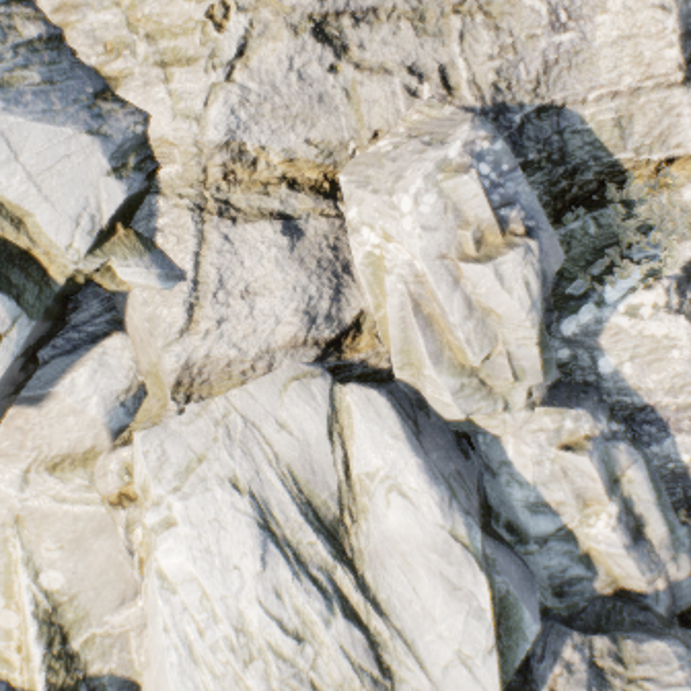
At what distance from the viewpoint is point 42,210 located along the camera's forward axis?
820 cm

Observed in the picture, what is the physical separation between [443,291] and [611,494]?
4.07m

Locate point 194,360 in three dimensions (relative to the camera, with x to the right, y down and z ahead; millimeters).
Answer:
(-2137, 162, 9229)

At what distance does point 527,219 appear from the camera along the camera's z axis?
8701 mm

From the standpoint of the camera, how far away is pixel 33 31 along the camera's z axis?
8.40m

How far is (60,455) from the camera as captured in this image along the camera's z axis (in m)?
9.66

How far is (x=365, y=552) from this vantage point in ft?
31.4

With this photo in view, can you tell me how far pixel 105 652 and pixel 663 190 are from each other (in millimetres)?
10740

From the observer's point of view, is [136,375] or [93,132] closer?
[93,132]

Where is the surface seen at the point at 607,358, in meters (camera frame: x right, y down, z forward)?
(3.84, 0.09, 10.33)

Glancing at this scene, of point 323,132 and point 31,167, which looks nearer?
point 31,167

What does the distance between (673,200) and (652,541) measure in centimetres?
499

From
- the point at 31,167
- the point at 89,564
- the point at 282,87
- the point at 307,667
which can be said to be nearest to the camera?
the point at 31,167

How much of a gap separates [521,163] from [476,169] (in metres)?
1.77

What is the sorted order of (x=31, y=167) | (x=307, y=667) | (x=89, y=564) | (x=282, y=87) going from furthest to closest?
(x=89, y=564) > (x=307, y=667) > (x=282, y=87) > (x=31, y=167)

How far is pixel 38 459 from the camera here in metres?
9.62

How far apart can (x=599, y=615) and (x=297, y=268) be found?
655 centimetres

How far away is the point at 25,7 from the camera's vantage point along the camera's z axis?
853 cm

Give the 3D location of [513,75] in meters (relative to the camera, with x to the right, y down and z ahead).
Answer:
(2.43, -3.97, 9.26)

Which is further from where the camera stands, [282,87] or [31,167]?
[282,87]

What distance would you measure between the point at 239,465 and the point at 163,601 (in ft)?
6.46

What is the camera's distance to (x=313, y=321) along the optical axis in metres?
9.45

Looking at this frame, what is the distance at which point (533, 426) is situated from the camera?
9987mm
